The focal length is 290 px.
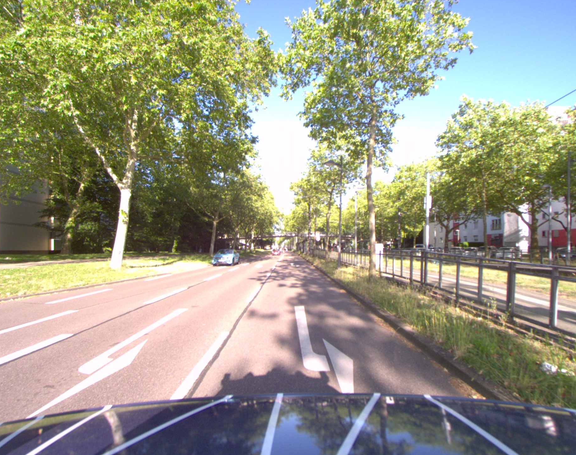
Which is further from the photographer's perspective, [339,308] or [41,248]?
[41,248]

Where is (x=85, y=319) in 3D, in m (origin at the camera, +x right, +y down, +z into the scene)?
(-5.10, 2.31, 6.87)

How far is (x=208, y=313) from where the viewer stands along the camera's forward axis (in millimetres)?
7355

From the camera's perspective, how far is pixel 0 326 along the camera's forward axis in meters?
6.21

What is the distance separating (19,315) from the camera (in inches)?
288

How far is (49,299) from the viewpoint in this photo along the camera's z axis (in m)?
9.58

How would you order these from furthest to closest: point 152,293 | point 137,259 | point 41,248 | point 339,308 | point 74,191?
point 41,248
point 74,191
point 137,259
point 152,293
point 339,308

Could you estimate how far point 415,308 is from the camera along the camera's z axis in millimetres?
5567

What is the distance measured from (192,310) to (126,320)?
5.32 ft

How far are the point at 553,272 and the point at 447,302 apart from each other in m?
11.3

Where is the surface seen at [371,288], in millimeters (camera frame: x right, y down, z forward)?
(2612, 1925, 8950)

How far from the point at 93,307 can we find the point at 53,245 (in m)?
35.6

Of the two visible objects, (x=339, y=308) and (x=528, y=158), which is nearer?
(x=339, y=308)

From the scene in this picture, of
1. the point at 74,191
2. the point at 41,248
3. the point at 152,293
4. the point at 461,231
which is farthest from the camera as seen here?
the point at 461,231

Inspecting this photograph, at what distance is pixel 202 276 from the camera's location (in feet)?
55.4

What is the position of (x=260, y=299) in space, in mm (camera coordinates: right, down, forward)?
(-908, 2327, 8974)

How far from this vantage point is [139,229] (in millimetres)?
37484

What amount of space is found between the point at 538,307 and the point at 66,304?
40.9ft

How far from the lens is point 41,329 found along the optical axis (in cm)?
597

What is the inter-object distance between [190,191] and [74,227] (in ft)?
53.0

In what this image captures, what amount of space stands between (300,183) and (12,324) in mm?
20213

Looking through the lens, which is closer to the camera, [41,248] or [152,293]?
[152,293]

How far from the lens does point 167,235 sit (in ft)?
130
